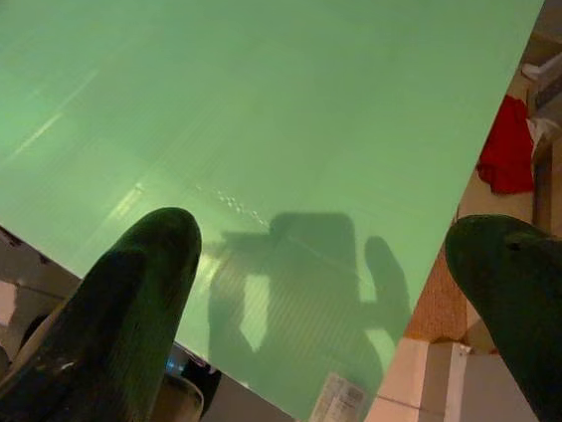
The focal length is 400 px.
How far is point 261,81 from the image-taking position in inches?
9.85

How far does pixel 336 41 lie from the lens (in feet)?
0.89

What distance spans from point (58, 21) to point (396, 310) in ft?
0.87

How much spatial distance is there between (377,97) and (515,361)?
0.680ft

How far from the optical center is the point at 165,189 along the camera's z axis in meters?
0.22

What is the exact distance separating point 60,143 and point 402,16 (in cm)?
24.5

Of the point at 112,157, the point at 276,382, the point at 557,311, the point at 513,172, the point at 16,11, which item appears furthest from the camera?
the point at 513,172

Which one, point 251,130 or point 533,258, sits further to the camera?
point 251,130

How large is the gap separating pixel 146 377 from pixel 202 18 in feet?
0.82

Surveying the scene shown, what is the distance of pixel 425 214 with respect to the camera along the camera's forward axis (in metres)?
0.23

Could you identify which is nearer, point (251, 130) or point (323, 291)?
point (323, 291)

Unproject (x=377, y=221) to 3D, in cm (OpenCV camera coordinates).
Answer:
(5.4, 0.6, 22.6)

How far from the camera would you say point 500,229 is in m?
0.08

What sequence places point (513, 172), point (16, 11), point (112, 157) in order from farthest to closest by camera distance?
point (513, 172)
point (16, 11)
point (112, 157)

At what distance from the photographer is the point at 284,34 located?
0.877 ft

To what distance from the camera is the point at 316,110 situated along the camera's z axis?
0.25 metres

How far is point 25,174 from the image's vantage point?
211mm

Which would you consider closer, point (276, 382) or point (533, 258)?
point (533, 258)

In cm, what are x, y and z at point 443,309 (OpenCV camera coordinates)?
(30.8, 18.7, 76.1)

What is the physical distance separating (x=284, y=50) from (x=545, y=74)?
2.958 ft

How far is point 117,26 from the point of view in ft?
0.83

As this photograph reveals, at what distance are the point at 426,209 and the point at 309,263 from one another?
0.08m

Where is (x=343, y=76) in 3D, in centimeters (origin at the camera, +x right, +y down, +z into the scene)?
(4.1, -8.8, 26.0)
